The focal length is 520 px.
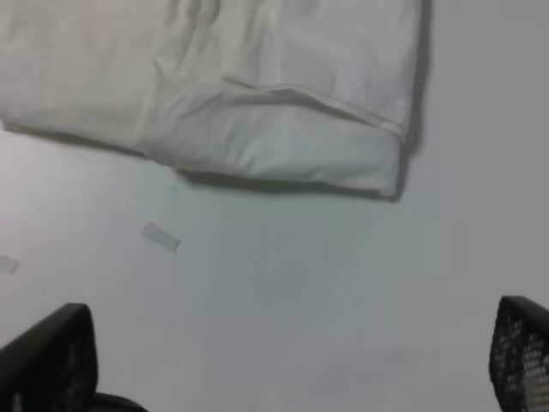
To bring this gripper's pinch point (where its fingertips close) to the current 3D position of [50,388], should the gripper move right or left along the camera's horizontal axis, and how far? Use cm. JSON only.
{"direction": "left", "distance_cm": 4.7}

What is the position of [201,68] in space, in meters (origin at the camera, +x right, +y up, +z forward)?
(-0.053, 0.104, 0.384)

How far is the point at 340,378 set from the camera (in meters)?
0.379

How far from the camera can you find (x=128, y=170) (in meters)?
0.405

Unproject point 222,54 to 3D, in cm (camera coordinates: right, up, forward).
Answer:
(-3.8, 11.6, 39.1)

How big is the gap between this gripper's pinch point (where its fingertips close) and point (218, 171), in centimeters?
26.8

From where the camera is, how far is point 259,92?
37.2 cm

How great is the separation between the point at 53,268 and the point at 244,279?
0.472 feet

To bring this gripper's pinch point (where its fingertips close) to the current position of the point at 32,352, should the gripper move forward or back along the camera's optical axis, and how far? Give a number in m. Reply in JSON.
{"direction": "back", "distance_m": 0.026}

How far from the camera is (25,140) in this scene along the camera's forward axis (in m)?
0.408

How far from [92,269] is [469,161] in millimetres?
302

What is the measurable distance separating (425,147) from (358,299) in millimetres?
131

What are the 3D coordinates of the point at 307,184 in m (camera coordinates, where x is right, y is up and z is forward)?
(0.027, 0.020, 0.404)

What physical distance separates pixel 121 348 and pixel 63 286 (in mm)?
65

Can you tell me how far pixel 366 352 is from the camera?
38.3 centimetres

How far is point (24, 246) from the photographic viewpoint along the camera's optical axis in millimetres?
395

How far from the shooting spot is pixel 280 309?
387 mm

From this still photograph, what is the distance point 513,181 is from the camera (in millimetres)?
405

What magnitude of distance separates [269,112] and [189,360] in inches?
7.52

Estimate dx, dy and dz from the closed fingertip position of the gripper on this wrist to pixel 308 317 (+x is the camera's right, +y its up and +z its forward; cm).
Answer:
(2.2, -5.0, 26.7)

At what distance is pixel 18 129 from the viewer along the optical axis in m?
0.409
